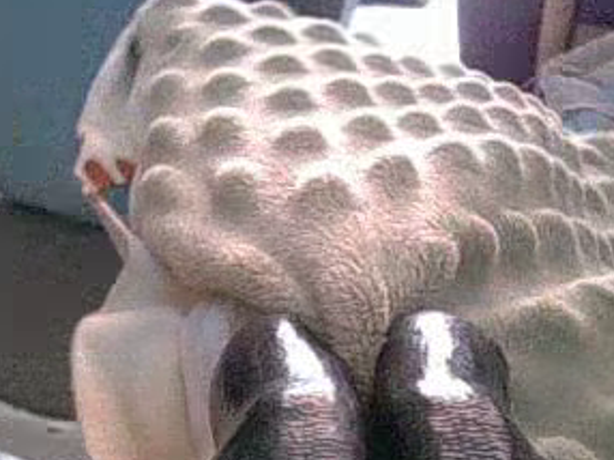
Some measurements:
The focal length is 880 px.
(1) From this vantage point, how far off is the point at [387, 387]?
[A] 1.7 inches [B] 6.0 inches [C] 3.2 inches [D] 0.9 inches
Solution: [C] 3.2 inches
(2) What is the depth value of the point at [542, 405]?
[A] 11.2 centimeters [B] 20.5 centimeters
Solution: [A] 11.2 centimeters
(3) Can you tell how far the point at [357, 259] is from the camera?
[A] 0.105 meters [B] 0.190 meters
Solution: [A] 0.105 meters
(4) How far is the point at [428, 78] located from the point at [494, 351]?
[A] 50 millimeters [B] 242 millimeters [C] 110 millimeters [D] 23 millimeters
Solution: [C] 110 millimeters
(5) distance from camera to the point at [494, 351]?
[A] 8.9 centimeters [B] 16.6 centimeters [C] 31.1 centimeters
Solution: [A] 8.9 centimeters
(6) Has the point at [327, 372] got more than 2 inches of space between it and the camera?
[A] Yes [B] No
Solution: [A] Yes
